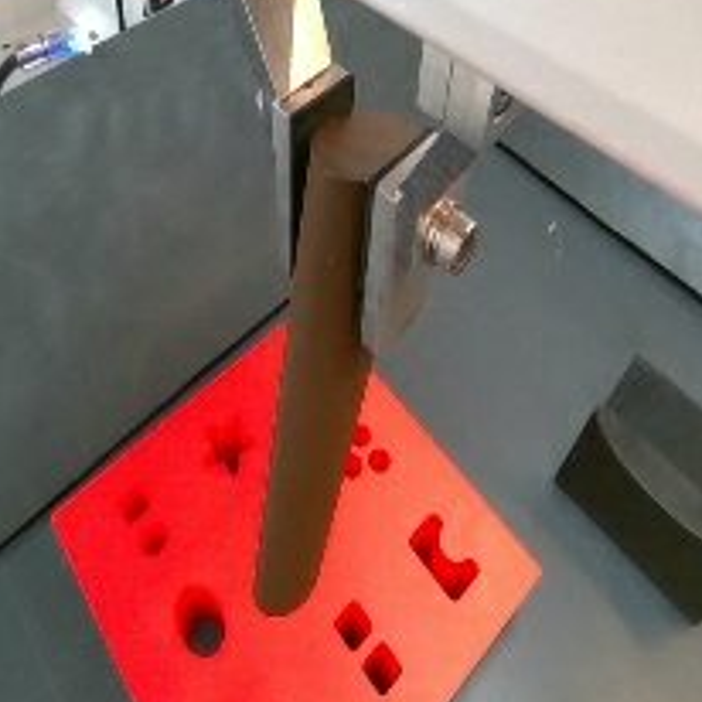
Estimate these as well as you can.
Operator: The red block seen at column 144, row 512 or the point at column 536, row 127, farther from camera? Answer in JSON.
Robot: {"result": "point at column 536, row 127"}
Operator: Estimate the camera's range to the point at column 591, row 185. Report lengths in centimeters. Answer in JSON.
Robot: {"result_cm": 58.6}
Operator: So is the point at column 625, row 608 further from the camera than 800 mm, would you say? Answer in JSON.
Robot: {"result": false}
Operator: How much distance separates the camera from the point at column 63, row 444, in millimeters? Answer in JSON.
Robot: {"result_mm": 389}
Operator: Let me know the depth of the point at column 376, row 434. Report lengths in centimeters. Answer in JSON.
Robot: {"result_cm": 38.3}
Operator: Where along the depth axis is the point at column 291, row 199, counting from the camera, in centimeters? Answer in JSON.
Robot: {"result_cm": 13.1}
